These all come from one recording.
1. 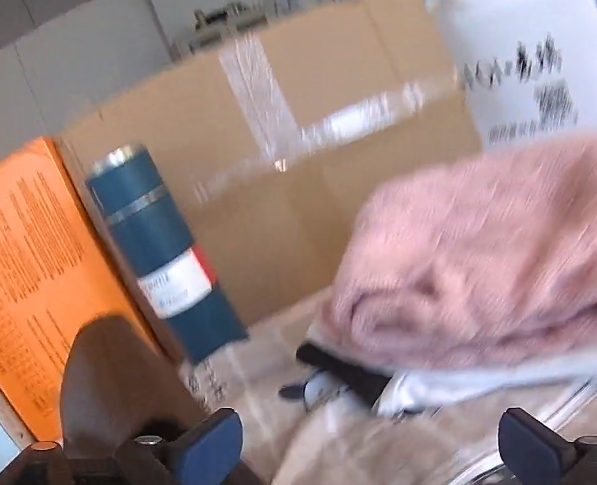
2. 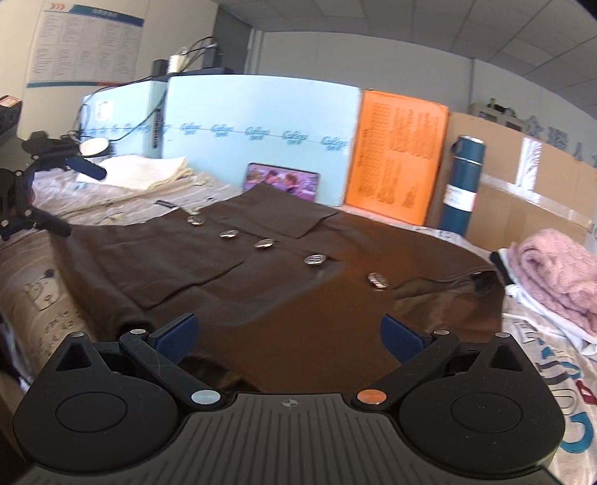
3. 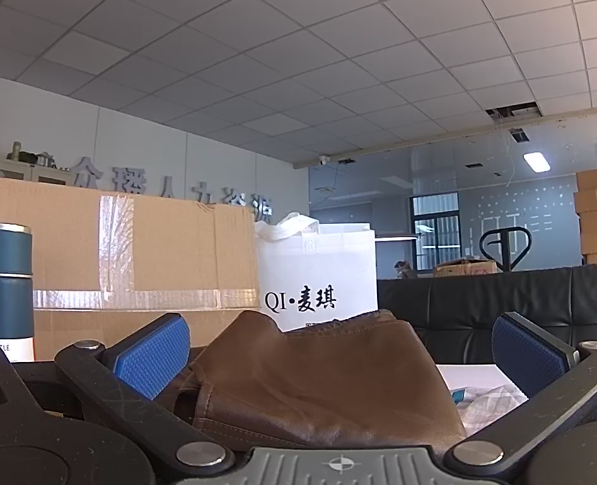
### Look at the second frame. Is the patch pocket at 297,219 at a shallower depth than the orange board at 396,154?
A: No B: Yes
B

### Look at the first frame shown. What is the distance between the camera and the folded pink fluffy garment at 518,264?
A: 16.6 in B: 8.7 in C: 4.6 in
B

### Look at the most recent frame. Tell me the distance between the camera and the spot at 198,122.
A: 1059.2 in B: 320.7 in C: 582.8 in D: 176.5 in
D

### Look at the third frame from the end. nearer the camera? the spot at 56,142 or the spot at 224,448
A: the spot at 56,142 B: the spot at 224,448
B

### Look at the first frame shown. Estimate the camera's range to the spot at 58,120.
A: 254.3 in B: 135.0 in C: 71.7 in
B

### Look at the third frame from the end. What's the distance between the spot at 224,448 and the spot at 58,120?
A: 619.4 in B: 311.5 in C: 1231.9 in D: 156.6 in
D

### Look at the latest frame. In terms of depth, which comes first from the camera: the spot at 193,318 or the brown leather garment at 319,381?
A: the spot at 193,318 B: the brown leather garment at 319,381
B

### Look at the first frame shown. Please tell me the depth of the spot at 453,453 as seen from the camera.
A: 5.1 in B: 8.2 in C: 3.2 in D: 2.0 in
B

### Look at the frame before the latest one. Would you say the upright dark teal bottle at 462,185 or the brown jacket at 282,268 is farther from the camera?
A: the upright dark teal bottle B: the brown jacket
A

